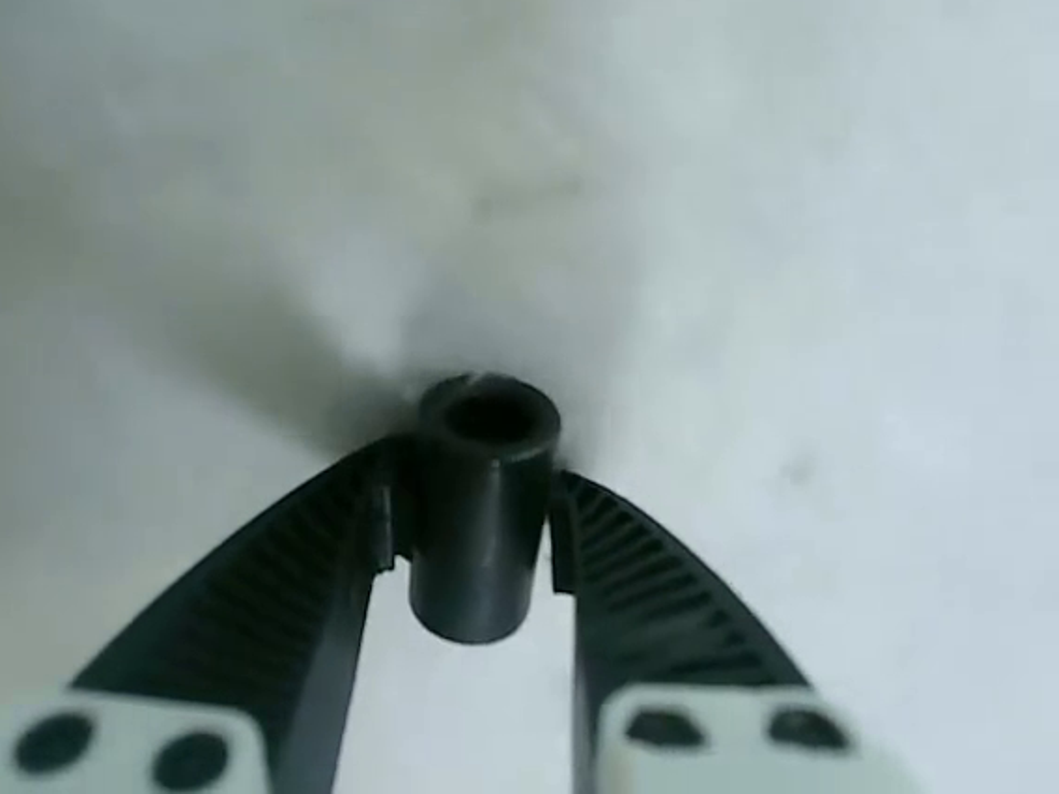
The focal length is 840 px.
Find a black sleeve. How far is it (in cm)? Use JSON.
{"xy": [484, 514], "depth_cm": 12.4}
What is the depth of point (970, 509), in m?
0.149
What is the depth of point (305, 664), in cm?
8.8
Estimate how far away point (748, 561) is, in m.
0.158
